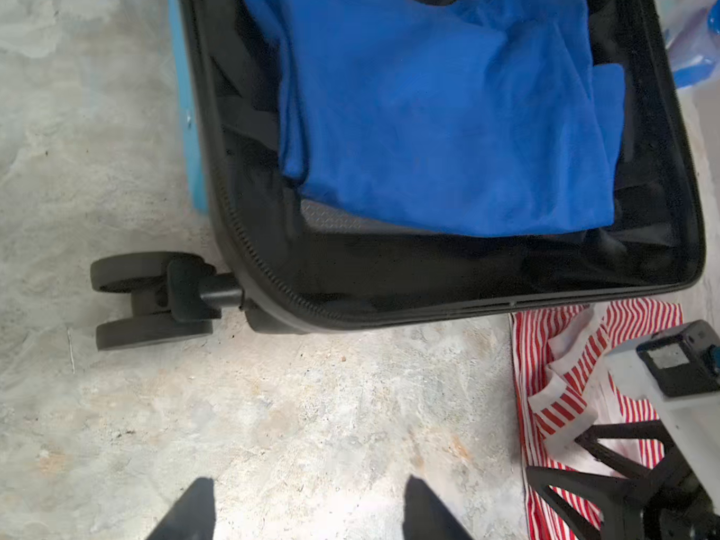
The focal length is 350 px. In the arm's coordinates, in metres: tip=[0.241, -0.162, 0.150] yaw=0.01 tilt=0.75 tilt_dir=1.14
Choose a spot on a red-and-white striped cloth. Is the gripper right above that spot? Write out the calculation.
Red-and-white striped cloth: at (628, 318)
Where the gripper would land: (225, 422)
Gap right in the image ≈ 0.404 m
Gap up in the image ≈ 0.074 m
Image right, in the arm's axes = (cos(yaw), sin(yaw)) = (cos(0.01), sin(0.01)) = (1.000, 0.010)
Image up, in the arm's axes = (-sin(yaw), cos(yaw)) = (-0.010, 1.000)
Move = gap right · image right + gap up · image up = 0.404 · (1.000, 0.010) + 0.074 · (-0.010, 1.000) = (0.403, 0.078) m
New position = tip + move = (0.241, -0.162) + (0.403, 0.078) = (0.644, -0.084) m
Length of the move = √(0.403² + 0.078²) = 0.410 m
Lined up (within 0.02 m)? 0.410 ≥ 0.02, so no
